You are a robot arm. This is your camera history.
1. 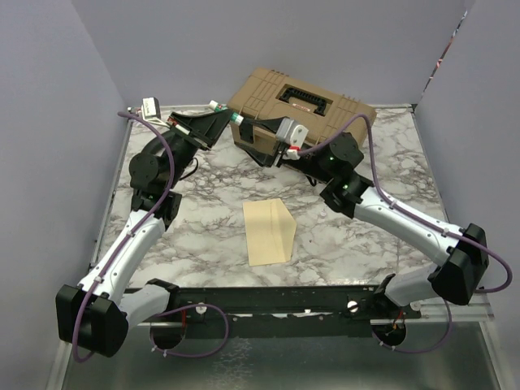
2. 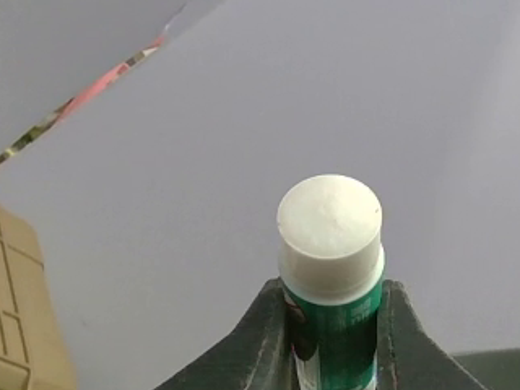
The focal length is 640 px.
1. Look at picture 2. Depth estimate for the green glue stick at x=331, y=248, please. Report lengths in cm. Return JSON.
{"value_cm": 11.3}
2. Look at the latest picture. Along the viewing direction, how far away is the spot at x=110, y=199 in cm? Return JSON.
{"value_cm": 94.0}
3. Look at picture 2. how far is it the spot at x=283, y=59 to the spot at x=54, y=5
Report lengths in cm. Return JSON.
{"value_cm": 29.0}
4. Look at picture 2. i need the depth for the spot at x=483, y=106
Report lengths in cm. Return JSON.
{"value_cm": 81.3}
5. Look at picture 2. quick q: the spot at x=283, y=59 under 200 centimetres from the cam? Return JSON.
{"value": true}
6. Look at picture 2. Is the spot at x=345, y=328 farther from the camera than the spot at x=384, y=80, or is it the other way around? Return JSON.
{"value": "spot at x=384, y=80"}
